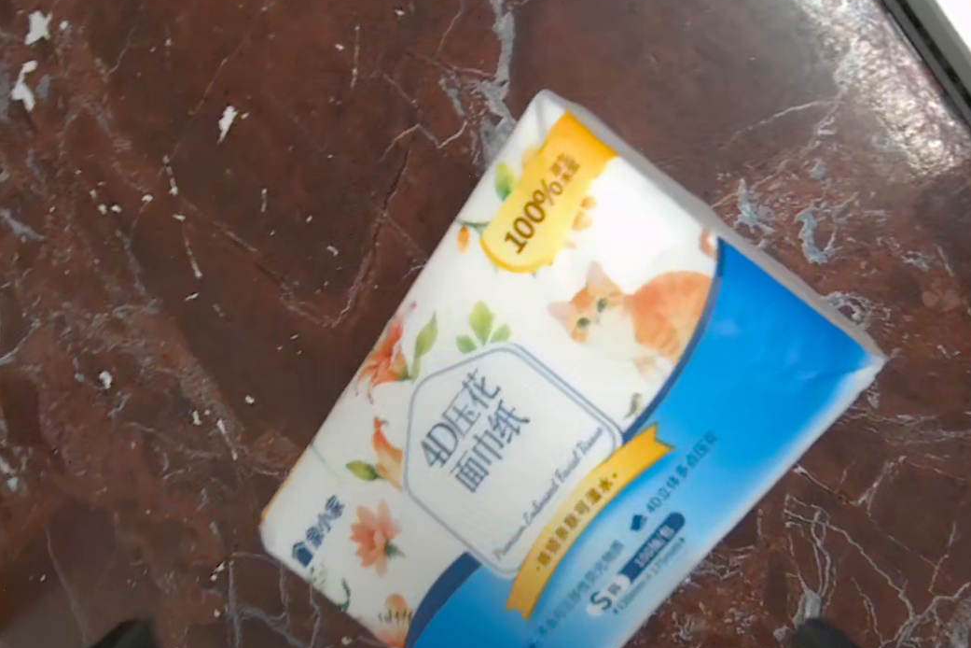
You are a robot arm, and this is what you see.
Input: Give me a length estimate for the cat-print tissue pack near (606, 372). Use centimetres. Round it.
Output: 13 cm.
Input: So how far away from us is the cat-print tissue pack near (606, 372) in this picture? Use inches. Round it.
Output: 5 in.
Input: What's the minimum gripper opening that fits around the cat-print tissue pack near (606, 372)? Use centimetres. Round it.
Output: 9 cm.
